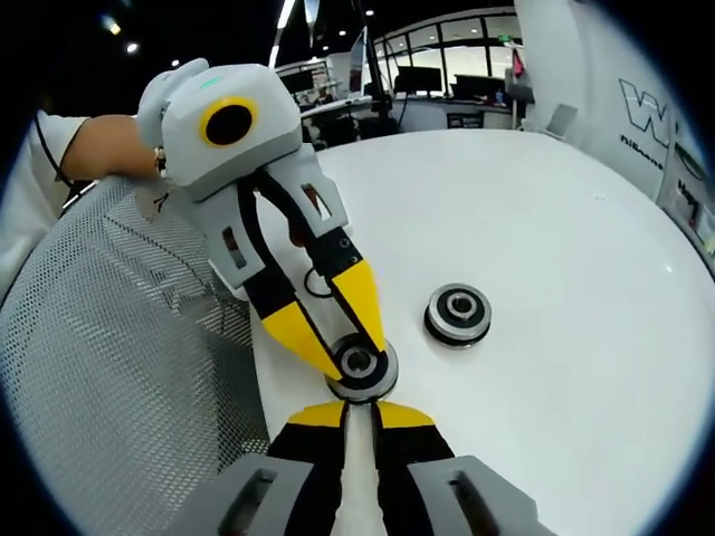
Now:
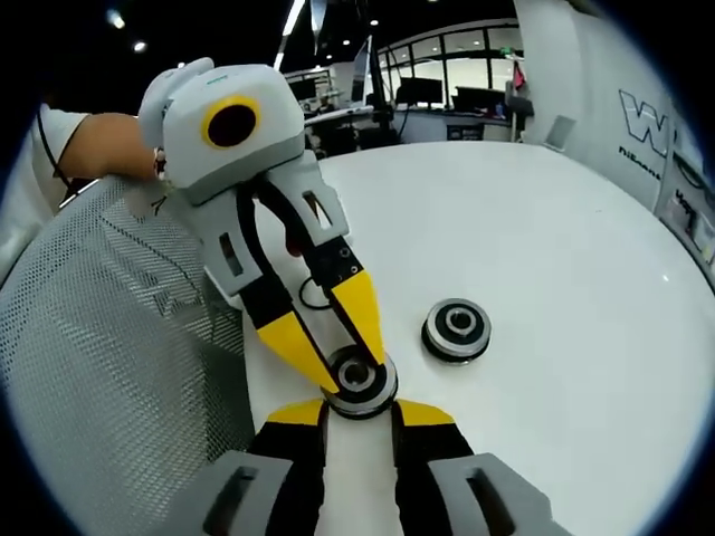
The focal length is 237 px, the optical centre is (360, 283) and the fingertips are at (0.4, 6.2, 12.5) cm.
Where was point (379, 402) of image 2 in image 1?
[381, 388]
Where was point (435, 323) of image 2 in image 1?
[436, 307]
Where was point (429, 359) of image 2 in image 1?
[432, 342]
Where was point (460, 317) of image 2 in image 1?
[461, 302]
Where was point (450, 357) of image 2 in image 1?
[453, 341]
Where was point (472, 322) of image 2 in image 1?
[472, 306]
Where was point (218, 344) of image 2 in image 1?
[227, 334]
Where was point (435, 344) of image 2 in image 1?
[437, 328]
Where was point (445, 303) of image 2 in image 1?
[446, 288]
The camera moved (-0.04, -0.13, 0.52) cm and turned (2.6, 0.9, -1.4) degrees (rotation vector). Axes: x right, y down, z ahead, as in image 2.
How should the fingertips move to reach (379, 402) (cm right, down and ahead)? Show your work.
In image 1: (381, 388)
Lens distortion: small
Corrected for the turn = (381, 388) rotated by (-2.6, -0.9, 1.4) degrees = (375, 401)
Parallax in x = 375 - 379 = -4 px, too small to triangulate
Depth by eye ≈ 11.4 cm
Right of the camera ≈ 1.0 cm
Down from the camera ≈ 6.3 cm
Offset = (right, down, depth) - fingertips = (1.0, 6.3, 11.4) - (0.4, 6.2, 12.5) = (0.6, 0.1, -1.1) cm
Between the fingers? yes
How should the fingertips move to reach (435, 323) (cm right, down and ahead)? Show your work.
In image 1: (436, 307)
Lens distortion: small
Corrected for the turn = (436, 307) rotated by (-2.6, -0.9, 1.4) degrees = (432, 320)
Parallax in x = 432 - 435 = -3 px, too small to triangulate
Depth by eye ≈ 14.1 cm
Right of the camera = (x - centre x) × depth / focal length = (435 - 360) × 14.1 / 237 = 4.5 cm
Down from the camera = (y - centre y) × depth / focal length = (323 - 283) × 14.1 / 237 = 2.4 cm
Offset = (right, down, depth) - fingertips = (4.5, 2.4, 14.1) - (0.4, 6.2, 12.5) = (4.1, -3.8, 1.6) cm
Between the fingers? no
